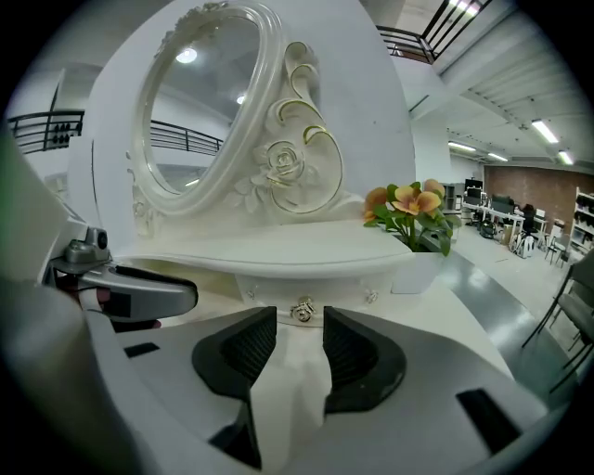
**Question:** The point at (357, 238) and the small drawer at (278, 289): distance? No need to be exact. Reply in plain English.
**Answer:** The direct distance between the point at (357, 238) and the small drawer at (278, 289) works out to 10 centimetres.

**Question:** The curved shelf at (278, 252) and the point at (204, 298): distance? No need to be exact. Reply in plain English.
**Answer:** The direct distance between the curved shelf at (278, 252) and the point at (204, 298) works out to 19 centimetres.

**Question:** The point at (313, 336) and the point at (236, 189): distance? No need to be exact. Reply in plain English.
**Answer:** The direct distance between the point at (313, 336) and the point at (236, 189) works out to 25 centimetres.

